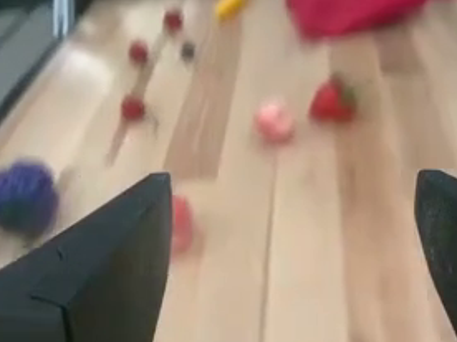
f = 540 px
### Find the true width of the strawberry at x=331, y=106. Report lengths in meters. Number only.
0.032

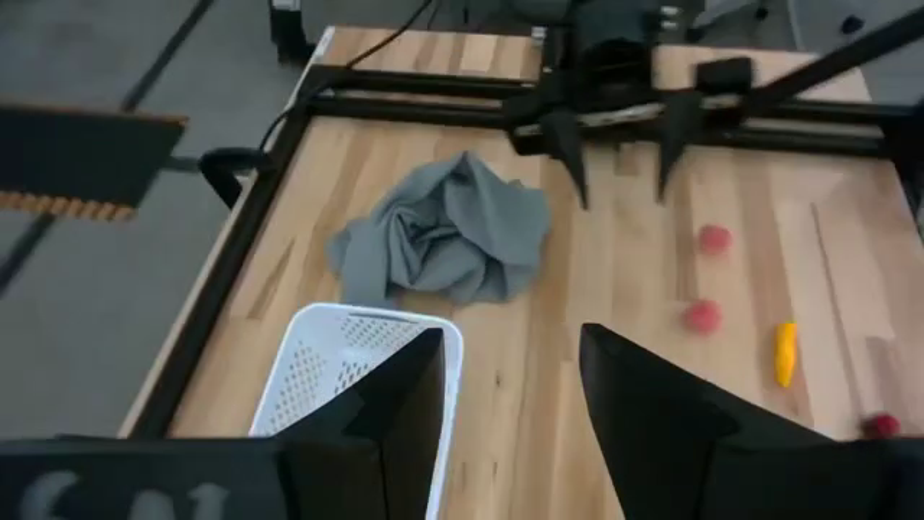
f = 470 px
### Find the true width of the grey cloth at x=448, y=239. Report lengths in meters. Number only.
0.131

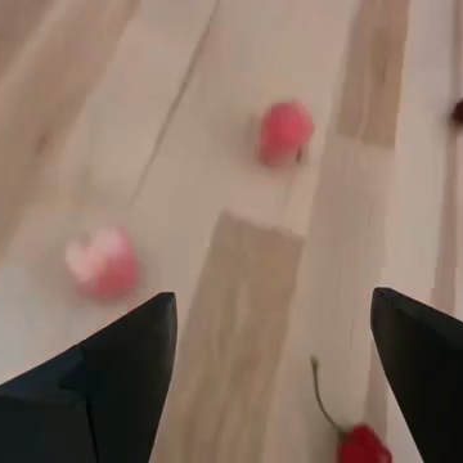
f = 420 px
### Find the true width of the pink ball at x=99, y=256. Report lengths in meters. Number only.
0.025

